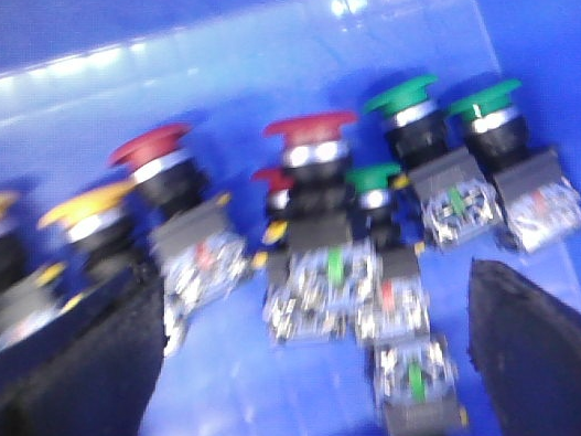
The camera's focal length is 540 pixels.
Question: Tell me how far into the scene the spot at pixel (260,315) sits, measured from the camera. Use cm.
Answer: Close to 27 cm.

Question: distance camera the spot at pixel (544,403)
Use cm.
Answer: I'd estimate 8 cm.

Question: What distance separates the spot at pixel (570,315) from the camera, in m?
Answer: It's 0.08 m away.

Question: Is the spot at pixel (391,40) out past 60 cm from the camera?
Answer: No.

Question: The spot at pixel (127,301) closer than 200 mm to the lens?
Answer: Yes.

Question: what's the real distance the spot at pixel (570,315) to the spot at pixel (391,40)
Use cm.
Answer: Roughly 22 cm.

